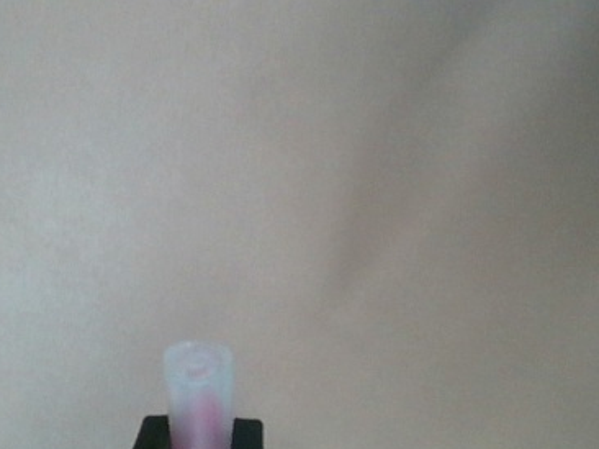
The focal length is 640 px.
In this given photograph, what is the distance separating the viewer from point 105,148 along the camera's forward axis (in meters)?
0.351

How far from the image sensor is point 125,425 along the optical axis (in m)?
0.404

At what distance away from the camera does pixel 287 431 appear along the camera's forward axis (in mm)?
412

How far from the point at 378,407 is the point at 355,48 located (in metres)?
0.222

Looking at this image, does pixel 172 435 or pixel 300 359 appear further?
pixel 300 359

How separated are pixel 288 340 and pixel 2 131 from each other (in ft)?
0.683

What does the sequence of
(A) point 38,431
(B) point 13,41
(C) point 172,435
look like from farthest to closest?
(A) point 38,431 → (B) point 13,41 → (C) point 172,435

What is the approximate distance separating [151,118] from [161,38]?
0.142 feet

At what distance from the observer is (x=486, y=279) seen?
389mm

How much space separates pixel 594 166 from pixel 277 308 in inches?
7.79

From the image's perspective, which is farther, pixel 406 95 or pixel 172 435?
pixel 406 95

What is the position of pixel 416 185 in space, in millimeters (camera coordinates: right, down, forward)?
(65, -22, 369)

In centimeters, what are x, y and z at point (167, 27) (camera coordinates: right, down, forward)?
(-7.1, -10.5, 33.5)

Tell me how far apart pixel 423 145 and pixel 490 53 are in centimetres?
5.9

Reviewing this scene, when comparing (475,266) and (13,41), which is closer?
(13,41)

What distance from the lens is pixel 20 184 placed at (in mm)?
354

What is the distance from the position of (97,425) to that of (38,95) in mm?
213

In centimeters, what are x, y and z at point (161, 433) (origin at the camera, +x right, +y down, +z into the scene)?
(-3.3, 5.0, 14.7)

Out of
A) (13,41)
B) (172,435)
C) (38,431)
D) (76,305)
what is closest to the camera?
(172,435)

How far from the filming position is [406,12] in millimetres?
342

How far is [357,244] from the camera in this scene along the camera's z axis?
377mm

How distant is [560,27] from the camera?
1.144 ft

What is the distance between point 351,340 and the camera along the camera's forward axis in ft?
1.296
